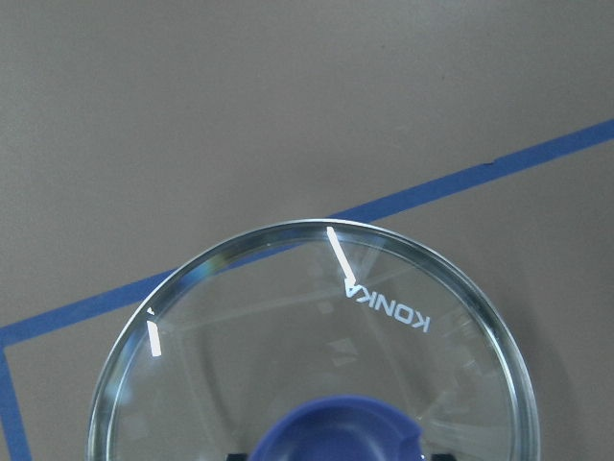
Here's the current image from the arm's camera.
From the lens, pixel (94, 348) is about 0.221 m away.
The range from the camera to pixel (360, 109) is 0.234 m.
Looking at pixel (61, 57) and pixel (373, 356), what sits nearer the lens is pixel (373, 356).
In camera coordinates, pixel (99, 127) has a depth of 0.235 m.
